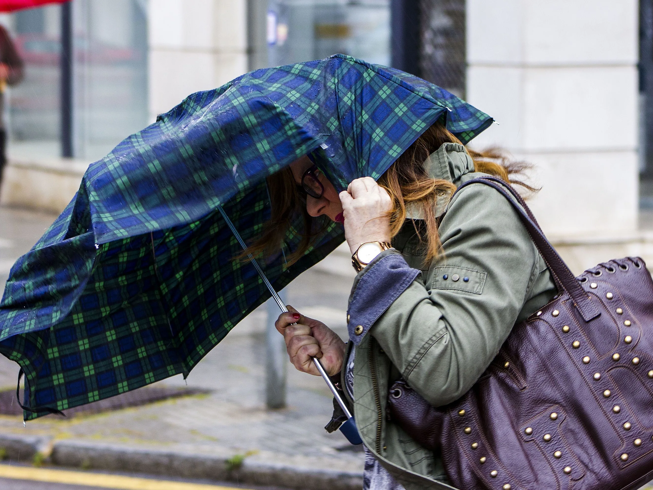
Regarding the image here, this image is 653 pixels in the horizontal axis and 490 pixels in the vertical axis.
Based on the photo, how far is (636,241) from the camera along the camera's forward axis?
16131 mm

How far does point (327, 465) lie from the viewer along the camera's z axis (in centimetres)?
909

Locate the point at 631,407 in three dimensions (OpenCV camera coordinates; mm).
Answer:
(564, 300, 3835)

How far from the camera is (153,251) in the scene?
4538 mm

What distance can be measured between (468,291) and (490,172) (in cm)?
70

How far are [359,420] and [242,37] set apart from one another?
1689 centimetres

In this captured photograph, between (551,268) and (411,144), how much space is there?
0.39 meters

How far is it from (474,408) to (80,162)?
21065mm

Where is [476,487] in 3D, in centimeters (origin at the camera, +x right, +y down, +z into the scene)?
(28, 46, 391)

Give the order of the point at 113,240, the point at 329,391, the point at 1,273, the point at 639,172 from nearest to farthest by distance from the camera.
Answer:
the point at 113,240
the point at 329,391
the point at 1,273
the point at 639,172

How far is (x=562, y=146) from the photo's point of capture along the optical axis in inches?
634

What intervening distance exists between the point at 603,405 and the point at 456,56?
14.7 metres

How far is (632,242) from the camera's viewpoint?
1610 centimetres

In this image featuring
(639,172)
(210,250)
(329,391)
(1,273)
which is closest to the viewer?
(210,250)

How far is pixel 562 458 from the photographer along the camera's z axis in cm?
380

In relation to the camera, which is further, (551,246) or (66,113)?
(66,113)

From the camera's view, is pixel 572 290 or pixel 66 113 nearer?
pixel 572 290

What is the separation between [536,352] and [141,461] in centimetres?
594

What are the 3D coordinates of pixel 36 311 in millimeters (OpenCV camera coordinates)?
(-568, 130, 4047)

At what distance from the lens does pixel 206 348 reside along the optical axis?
4918mm

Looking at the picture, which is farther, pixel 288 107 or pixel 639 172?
pixel 639 172

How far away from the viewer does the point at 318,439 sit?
9836mm

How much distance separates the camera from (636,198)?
54.7 ft
